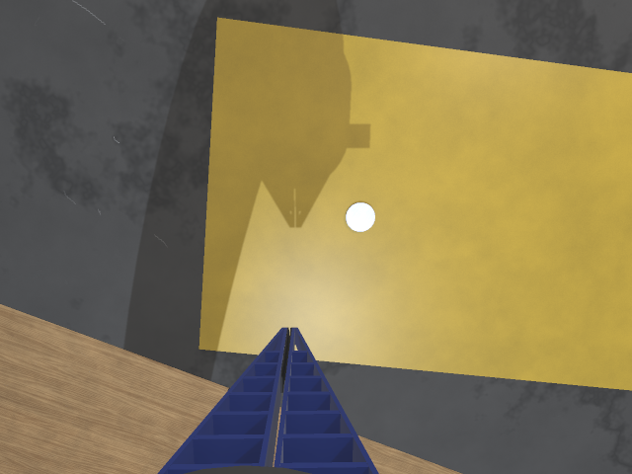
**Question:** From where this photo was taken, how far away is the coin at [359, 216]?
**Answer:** ~25 centimetres.

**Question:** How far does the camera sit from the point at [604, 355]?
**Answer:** ~28 centimetres.

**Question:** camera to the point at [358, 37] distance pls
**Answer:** ~23 centimetres.

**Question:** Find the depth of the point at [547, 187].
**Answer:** ~25 centimetres.

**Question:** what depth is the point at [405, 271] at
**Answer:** ~26 centimetres.

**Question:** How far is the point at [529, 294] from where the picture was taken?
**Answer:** ~27 centimetres.

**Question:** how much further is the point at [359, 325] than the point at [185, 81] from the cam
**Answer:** ~4 centimetres.

